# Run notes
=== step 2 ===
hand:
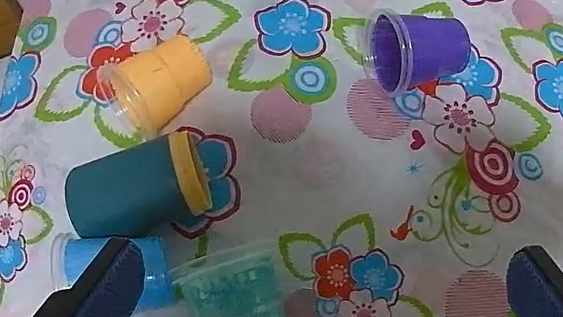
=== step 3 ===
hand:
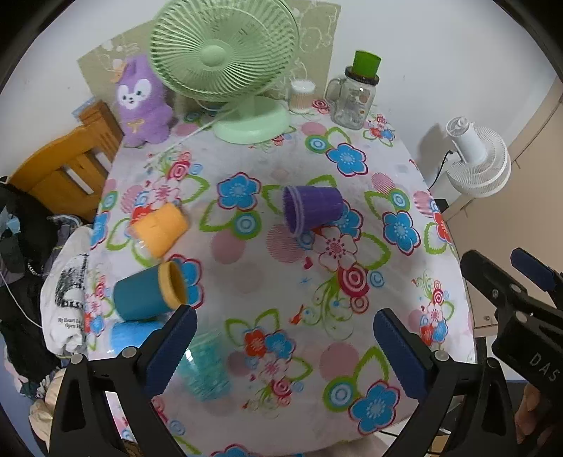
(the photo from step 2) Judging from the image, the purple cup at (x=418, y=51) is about 9 cm long.
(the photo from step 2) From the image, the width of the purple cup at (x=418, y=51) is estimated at 6 cm.
